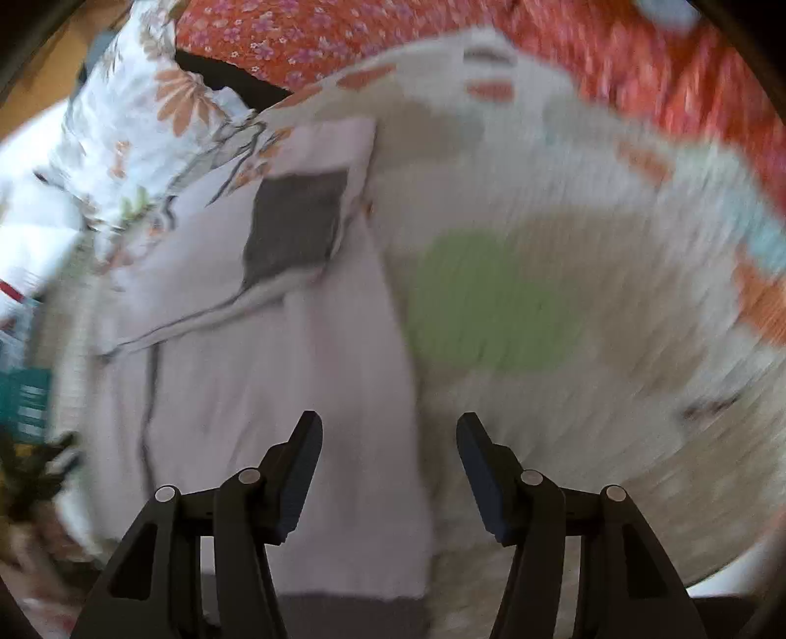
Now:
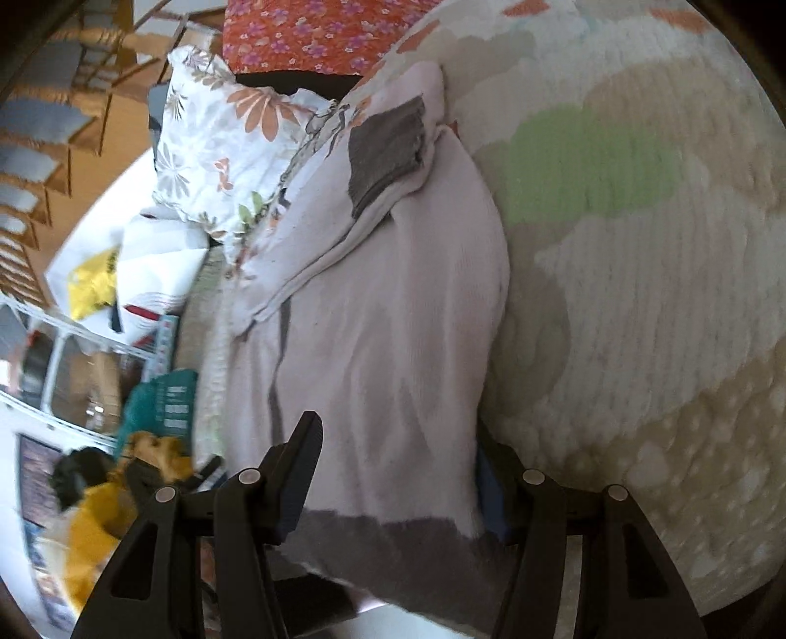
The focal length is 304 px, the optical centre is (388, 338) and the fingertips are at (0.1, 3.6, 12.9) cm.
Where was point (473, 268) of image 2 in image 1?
[368, 387]
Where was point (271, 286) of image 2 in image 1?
[143, 318]
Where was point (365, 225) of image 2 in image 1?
[255, 300]
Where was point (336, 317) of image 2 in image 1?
[214, 389]
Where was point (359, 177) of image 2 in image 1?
[259, 243]
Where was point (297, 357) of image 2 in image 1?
[171, 418]
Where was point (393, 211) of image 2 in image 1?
[288, 297]
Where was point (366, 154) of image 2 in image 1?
[273, 219]
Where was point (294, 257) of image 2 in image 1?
[173, 300]
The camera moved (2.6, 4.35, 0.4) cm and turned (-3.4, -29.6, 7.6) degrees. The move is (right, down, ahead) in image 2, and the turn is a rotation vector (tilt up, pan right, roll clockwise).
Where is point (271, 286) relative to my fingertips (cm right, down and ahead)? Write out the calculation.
Same point in image 1: (143, 318)
Lens distortion: too large to triangulate
Depth by eye ≈ 30.6 cm
Right of the camera ≈ -12.5 cm
Down from the camera ≈ -5.5 cm
From the fingertips = (right, down, depth) - fingertips = (-12.5, -5.5, 30.6) - (0.1, 3.6, 12.9) = (-12.6, -9.1, 17.7) cm
Would closing now pinch that exact spot? no
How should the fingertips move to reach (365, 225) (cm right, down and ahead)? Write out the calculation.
Same point in image 1: (255, 300)
Lens distortion: small
Corrected for the turn = (255, 300) rotated by (3.4, 29.6, -7.6) degrees = (414, 292)
Shift in y = 292 - 225 = 67 px
Pixels from centre = 292 - 338 = -46 px
Depth = (focal length × move down - pixels from centre × move ahead) / shift = (304 × 4.35 - (-46) × 0.4) / 67 = (1322.4 - (-18.4)) / 67 = 1340.8 / 67 = 20.0 cm
Right of the camera ≈ -1.6 cm
Down from the camera ≈ -7.8 cm
From the fingertips = (right, down, depth) - fingertips = (-1.6, -7.8, 20.0) - (0.1, 3.6, 12.9) = (-1.7, -11.4, 7.1) cm
Would closing now pinch that exact spot? no
